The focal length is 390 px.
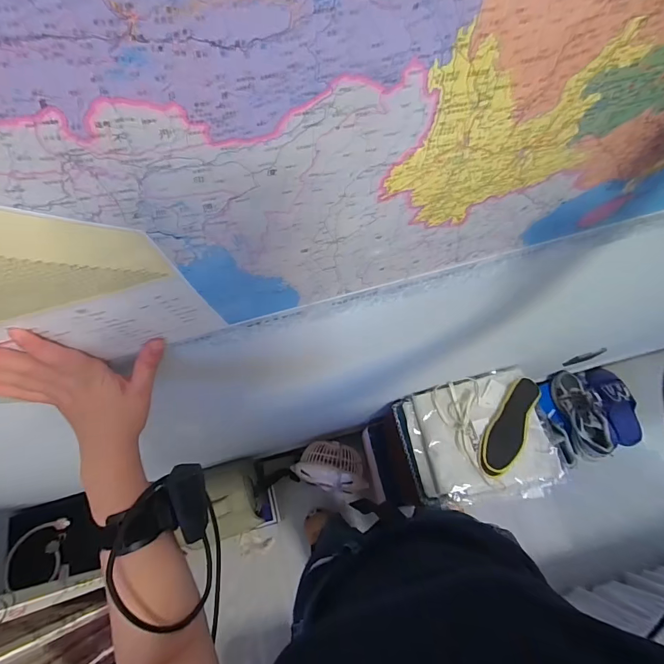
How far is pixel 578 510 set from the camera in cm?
131.4

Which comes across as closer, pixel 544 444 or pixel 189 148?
pixel 189 148

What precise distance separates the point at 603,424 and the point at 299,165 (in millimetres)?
1453

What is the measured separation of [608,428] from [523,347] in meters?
0.368

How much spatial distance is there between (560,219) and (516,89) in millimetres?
175

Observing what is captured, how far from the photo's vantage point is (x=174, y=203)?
0.206 m

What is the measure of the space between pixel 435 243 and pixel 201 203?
18.8 cm

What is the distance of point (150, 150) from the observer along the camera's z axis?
0.174 metres

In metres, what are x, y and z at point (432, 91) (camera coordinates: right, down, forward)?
(0.047, -0.113, 0.182)

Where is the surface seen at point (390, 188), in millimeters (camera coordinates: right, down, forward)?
(36, -88, 235)

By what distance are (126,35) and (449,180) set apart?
0.182m

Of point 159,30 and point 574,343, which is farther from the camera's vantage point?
point 574,343

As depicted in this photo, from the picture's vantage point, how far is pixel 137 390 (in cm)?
34.9

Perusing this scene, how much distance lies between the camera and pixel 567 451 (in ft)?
4.119

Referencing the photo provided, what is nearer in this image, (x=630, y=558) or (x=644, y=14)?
(x=644, y=14)

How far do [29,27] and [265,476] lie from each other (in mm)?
1344

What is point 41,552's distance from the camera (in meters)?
1.003

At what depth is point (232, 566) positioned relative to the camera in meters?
1.308

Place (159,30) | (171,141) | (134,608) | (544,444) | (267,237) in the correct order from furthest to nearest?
(544,444) > (134,608) > (267,237) > (171,141) > (159,30)

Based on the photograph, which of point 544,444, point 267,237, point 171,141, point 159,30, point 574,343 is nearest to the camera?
point 159,30

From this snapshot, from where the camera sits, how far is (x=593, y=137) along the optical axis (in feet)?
0.792

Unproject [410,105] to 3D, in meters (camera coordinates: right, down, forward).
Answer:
(0.038, -0.109, 0.186)

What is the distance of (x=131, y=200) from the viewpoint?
195 millimetres
